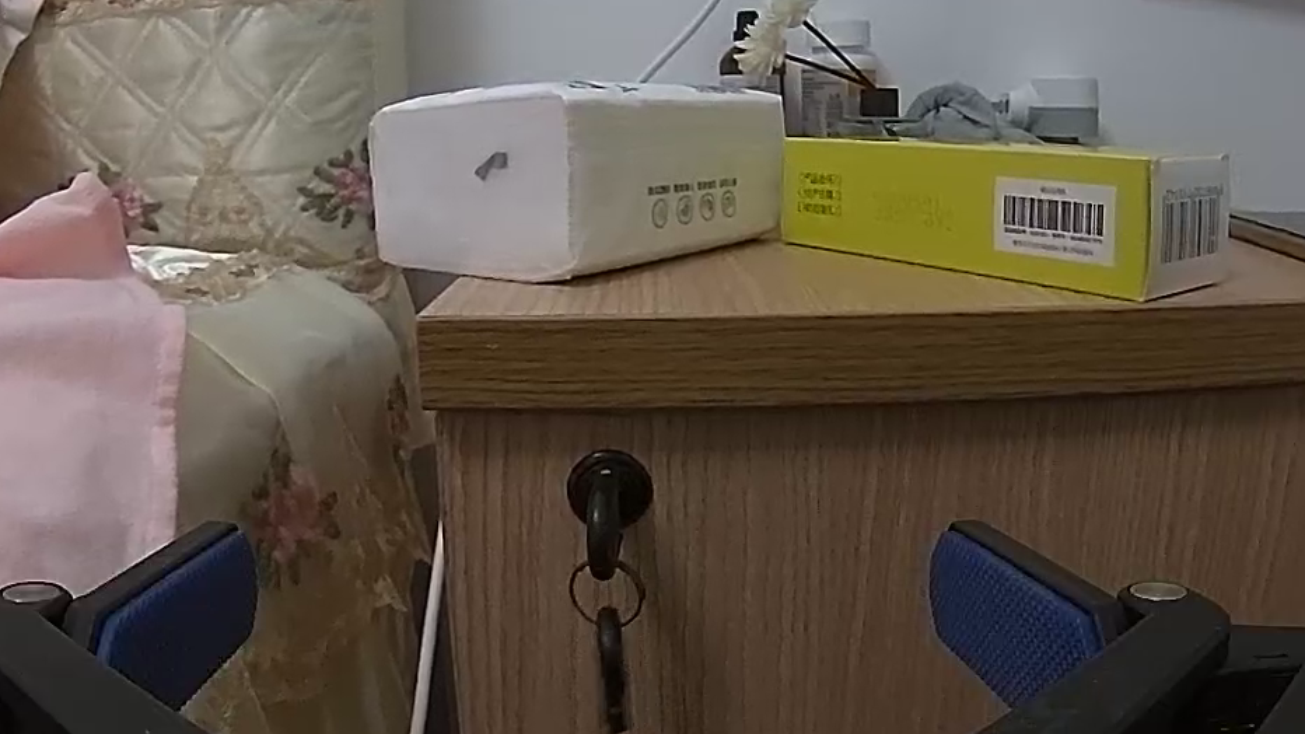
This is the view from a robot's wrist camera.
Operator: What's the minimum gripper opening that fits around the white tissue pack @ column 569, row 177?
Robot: about 5.6 cm
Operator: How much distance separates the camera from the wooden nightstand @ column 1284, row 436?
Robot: about 27.2 cm
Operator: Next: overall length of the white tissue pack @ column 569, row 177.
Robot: about 15.3 cm
